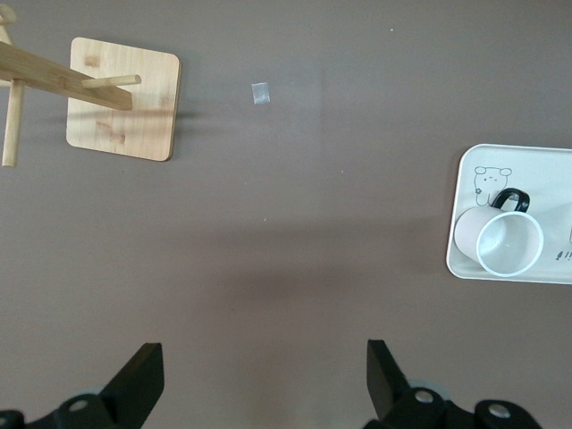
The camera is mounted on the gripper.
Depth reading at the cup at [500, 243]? ~558 mm.
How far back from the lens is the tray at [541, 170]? ~546 mm.
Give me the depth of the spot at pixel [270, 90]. ~525 mm.
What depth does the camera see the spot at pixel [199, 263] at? ~574 mm.
